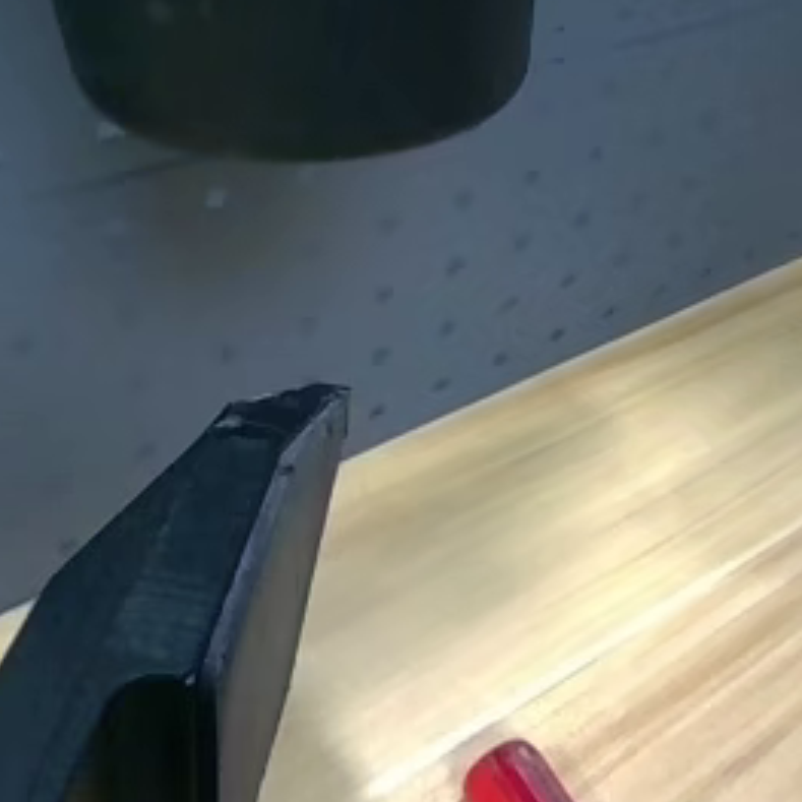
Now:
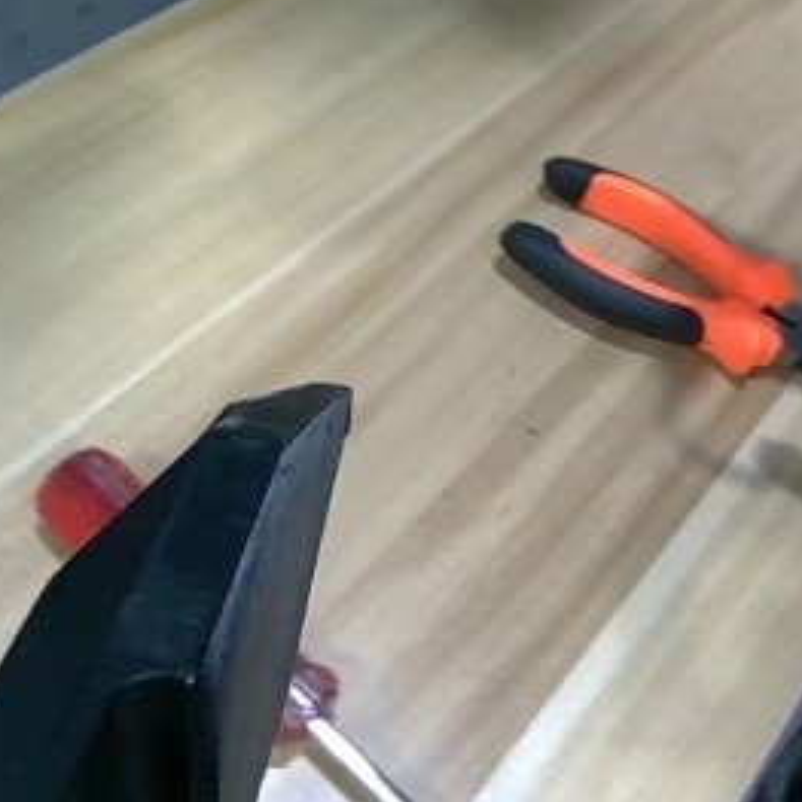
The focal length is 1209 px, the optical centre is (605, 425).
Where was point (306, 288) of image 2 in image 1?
[718, 609]
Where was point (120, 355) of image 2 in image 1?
[547, 651]
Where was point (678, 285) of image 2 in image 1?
out of view
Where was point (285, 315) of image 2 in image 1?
[697, 634]
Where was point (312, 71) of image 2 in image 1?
[740, 404]
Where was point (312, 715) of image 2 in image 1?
out of view
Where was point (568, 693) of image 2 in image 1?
out of view
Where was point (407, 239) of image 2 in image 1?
out of view
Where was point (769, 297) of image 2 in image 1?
out of view
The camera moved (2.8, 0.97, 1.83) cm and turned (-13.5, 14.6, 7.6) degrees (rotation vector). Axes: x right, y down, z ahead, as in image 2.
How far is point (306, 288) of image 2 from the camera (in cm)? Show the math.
Same point in image 1: (718, 609)
Lens distortion: small
Corrected for the turn = (718, 609) rotated by (13.5, -14.6, -7.6) degrees = (412, 326)
Parallax in x = 412 - 306 = 106 px
Pixels from centre = 412 - 605 = -193 px
Depth = (focal length × move right - pixels from centre × move ahead) / parallax = (1209 × 2.8 - (-193) × 1.83) / 106 = (3385.2 - (-353.19)) / 106 = 3738.39 / 106 = 35.3 cm
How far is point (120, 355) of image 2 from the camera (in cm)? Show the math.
Same point in image 1: (547, 651)
Lens distortion: small
Corrected for the turn = (547, 651) rotated by (13.5, -14.6, -7.6) degrees = (243, 393)
Parallax in x = 243 - 120 = 123 px
Pixels from centre = 243 - 605 = -362 px
Depth = (focal length × move right - pixels from centre × move ahead) / parallax = (1209 × 2.8 - (-362) × 1.83) / 123 = (3385.2 - (-662.46)) / 123 = 4047.66 / 123 = 32.9 cm
